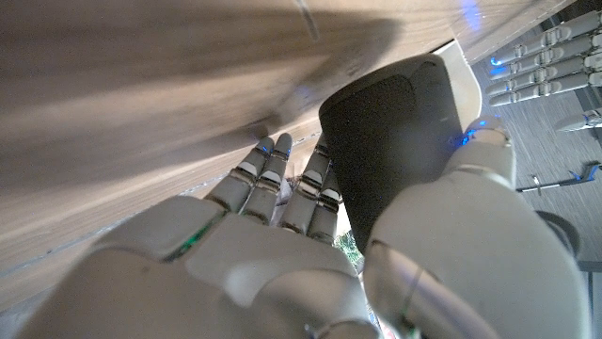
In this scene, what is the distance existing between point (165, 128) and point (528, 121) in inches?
81.14

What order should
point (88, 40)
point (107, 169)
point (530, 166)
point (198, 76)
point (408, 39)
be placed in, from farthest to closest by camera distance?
point (530, 166)
point (408, 39)
point (107, 169)
point (198, 76)
point (88, 40)

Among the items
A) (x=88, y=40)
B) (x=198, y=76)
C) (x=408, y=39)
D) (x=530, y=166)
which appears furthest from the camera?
(x=530, y=166)

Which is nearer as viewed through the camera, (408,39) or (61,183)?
(61,183)

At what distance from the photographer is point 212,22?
0.06 meters

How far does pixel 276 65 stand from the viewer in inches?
3.85

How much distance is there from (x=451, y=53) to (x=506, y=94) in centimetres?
18.3

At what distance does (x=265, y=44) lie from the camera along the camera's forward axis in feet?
0.26

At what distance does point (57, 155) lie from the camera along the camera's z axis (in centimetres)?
7.8

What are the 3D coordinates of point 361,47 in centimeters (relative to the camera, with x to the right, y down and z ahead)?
(3.4, -7.1, 12.5)

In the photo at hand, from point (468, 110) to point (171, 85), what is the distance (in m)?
0.27

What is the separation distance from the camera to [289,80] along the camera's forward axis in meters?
0.12

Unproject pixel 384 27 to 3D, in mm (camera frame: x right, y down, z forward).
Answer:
(44, -77, 117)

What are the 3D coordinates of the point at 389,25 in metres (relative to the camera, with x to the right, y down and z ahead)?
(0.048, -0.079, 0.119)

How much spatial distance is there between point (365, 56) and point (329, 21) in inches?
2.48

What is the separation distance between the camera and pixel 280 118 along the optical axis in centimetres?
17.0

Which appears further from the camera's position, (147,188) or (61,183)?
(147,188)

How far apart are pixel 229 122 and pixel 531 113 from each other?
2.02 meters

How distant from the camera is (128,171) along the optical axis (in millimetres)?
119

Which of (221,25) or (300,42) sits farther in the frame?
(300,42)

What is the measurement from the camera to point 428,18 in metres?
0.14

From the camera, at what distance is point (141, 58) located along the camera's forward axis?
0.196ft
